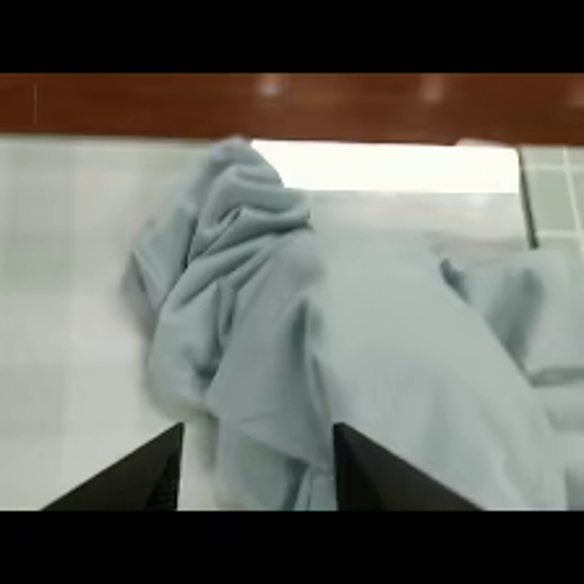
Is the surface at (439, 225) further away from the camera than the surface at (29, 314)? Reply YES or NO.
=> YES
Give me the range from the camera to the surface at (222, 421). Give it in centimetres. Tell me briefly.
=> Roughly 34.0 cm.
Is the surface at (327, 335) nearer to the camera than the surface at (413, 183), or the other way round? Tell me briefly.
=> the surface at (327, 335)
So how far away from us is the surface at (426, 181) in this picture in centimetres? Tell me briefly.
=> Maybe 41.8 cm.
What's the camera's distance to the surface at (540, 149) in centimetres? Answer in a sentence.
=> The surface at (540, 149) sits about 44.1 cm away.
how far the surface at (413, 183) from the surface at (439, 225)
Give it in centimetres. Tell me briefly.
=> Estimated: 3.5 cm.
